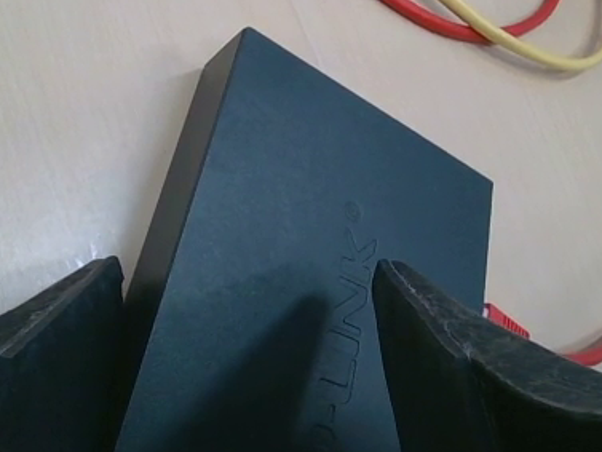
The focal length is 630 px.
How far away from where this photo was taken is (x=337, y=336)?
0.154 metres

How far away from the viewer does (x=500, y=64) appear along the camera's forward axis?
0.891 feet

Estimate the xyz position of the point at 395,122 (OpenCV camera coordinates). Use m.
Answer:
(0.027, -0.030, 0.182)

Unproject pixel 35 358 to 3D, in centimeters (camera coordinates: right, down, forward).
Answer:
(-4.2, 2.1, 9.6)

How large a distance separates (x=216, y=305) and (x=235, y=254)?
1.3 centimetres

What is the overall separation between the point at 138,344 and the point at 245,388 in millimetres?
25

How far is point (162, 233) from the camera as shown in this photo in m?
0.146

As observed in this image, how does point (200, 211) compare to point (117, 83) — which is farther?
point (117, 83)

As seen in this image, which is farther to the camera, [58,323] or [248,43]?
[248,43]

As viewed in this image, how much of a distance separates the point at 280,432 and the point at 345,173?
6.8 centimetres

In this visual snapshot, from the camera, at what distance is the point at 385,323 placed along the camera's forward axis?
143 millimetres

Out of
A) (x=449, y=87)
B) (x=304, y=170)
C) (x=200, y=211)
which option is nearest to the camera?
(x=200, y=211)

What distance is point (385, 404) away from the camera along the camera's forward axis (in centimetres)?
15.8

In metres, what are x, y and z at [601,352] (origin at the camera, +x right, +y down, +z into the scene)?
(0.119, 0.050, 0.255)

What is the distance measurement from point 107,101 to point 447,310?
0.336 ft

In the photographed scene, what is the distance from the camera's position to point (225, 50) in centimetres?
16.4

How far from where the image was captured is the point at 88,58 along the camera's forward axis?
16.0 cm

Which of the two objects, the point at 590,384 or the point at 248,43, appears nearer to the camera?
the point at 590,384

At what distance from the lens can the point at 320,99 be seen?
0.548ft

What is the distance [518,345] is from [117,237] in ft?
0.323

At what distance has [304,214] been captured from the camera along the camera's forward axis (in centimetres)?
15.6

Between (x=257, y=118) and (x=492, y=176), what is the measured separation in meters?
0.128

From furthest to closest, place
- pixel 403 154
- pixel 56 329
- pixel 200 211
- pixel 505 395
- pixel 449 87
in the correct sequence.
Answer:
pixel 449 87, pixel 403 154, pixel 200 211, pixel 56 329, pixel 505 395
